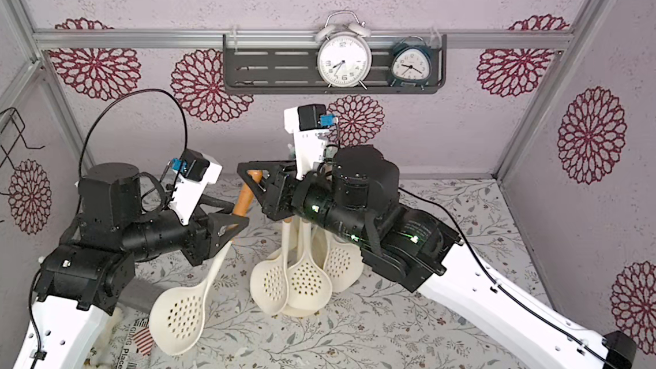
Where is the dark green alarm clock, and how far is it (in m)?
(412, 65), 0.915 m
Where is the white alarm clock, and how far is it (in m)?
(345, 56), 0.887 m
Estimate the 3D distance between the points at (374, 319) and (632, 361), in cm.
55.6
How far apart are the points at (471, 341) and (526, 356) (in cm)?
51.0
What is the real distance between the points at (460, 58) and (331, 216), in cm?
71.0
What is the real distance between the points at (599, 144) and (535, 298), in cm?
66.5
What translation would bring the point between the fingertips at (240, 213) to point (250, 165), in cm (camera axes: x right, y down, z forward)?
1.9, -6.5, -7.0
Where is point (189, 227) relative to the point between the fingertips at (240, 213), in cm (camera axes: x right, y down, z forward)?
-5.9, 1.9, -8.6
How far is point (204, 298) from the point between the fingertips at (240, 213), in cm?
15.7
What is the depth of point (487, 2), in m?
0.905
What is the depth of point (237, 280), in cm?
102.6
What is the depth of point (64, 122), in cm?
109.3
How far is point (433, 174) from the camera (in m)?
1.265
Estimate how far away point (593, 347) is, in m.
0.428
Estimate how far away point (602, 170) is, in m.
0.906
